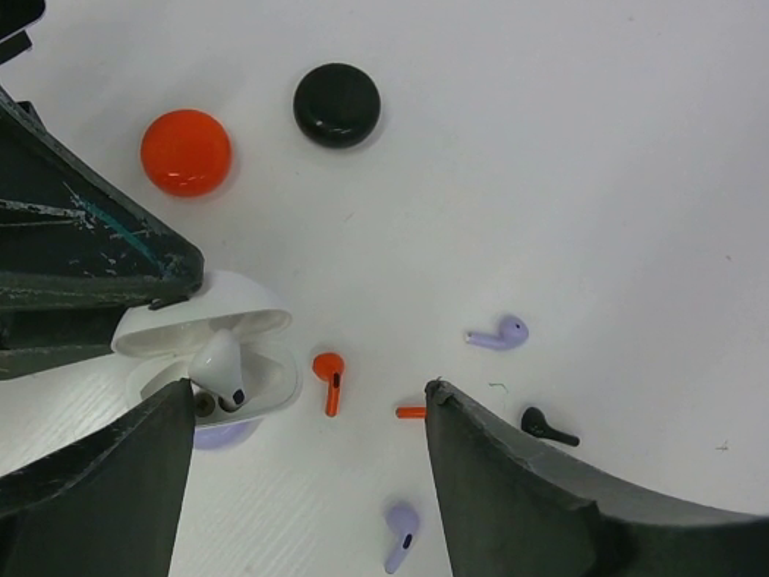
Query: The lilac earbud @ (513,331) is staying where it is; to get the white charging case @ (164,339) there, must it go farther from the camera or closer to it?
Result: Farther
Query: Which horizontal direction does the white earbud @ (214,369) take toward the black disc @ (337,101) in this image, right or left?
Result: Right
Query: What depth direction, closer to the camera or farther from it, takes the white charging case @ (164,339) to the black disc @ (337,101)?
Result: Farther
Query: Robot gripper fingers open to 0.76 inches: is the red disc @ (185,145) narrow enough to fit between them? (yes/no)
Result: No
